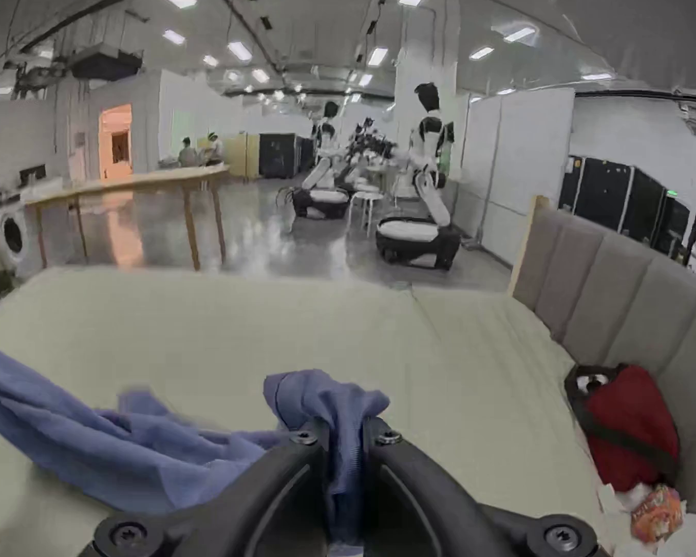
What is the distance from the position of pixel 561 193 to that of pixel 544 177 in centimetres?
23.1

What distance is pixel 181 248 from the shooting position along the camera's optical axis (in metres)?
2.623

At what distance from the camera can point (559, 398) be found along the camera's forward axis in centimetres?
48.8

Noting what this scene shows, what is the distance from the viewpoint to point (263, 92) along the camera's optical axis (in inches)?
254.56

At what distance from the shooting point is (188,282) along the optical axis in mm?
872

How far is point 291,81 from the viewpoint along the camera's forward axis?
672.1 centimetres

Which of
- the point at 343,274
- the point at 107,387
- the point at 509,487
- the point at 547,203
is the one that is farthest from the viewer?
the point at 343,274

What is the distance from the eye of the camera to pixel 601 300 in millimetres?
529

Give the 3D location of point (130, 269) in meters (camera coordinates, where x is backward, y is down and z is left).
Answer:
(-0.928, -0.048, 0.840)

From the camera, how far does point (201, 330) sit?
638 mm

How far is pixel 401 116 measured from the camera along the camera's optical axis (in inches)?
196.14

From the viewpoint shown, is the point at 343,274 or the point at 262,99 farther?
the point at 262,99

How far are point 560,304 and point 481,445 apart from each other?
52.2cm

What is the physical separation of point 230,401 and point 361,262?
80.82 inches

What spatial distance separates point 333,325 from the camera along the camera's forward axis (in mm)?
720

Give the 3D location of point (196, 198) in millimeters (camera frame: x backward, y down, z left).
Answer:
(-5314, -1679, 3075)

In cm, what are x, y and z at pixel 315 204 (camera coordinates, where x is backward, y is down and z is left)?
(-354.6, -92.7, 40.0)

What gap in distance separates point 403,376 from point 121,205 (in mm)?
6885

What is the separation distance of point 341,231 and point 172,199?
167.87 inches

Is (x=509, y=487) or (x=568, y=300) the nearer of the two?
(x=509, y=487)

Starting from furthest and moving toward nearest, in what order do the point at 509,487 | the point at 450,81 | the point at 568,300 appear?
the point at 450,81
the point at 568,300
the point at 509,487

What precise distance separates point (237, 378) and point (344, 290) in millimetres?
471

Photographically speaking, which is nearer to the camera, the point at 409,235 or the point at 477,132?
the point at 409,235
